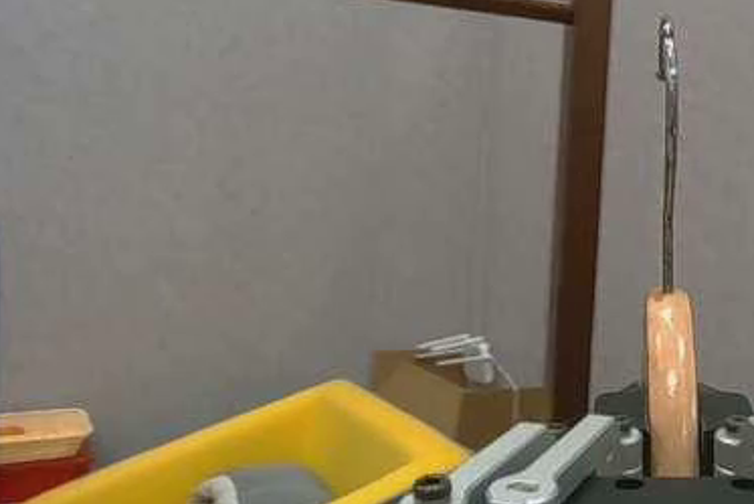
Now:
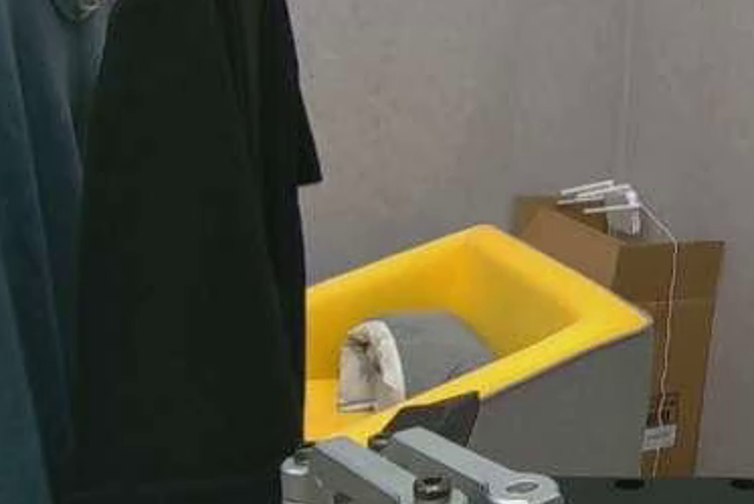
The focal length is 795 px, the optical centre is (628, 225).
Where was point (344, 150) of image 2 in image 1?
[201, 312]
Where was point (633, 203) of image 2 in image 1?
[485, 354]
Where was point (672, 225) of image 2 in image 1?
[514, 375]
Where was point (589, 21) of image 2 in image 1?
[445, 190]
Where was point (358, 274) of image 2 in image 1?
[208, 431]
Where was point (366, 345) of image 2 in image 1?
[211, 500]
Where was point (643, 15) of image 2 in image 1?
[495, 184]
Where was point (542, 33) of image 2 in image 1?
[401, 201]
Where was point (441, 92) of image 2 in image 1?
[302, 256]
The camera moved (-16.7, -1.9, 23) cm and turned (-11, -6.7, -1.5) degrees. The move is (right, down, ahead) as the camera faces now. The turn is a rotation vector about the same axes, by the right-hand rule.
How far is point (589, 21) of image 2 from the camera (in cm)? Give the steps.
In image 1: (445, 190)
Lens distortion: small
Without the rotation = (445, 190) rotated by (11, 6.7, 1.5) degrees = (540, 32)
Shift in x = 540 - 589 = -49 px
Pixels from centre = 540 - 628 = -88 px
Depth = (focal length * move right - pixels from centre * move ahead) / shift = (795 * (-16.7) - (-88) * 23) / (-49) = (-13276.5 - (-2024)) / (-49) = -11252.5 / (-49) = 229.6 cm
